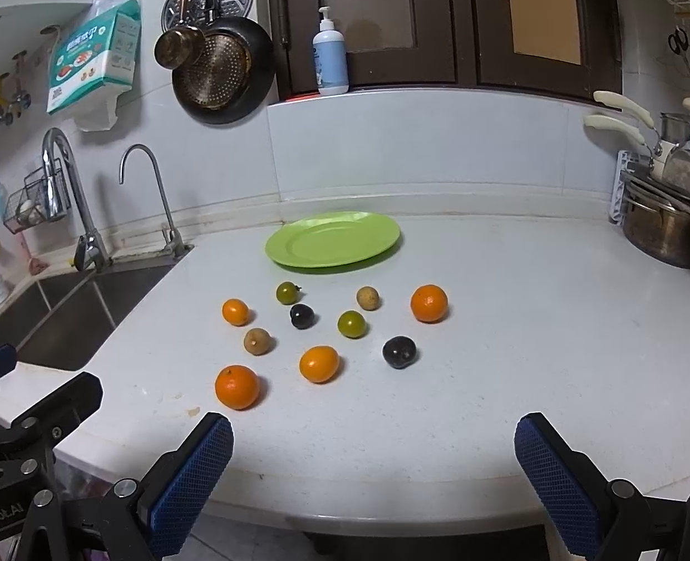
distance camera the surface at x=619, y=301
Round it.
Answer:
about 35 centimetres
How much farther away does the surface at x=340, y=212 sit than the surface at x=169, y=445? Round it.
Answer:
about 43 centimetres
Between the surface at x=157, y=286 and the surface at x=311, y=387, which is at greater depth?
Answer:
the surface at x=157, y=286
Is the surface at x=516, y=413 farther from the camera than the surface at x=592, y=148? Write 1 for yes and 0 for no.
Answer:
0
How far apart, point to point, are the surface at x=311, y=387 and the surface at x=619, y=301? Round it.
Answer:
about 40 centimetres
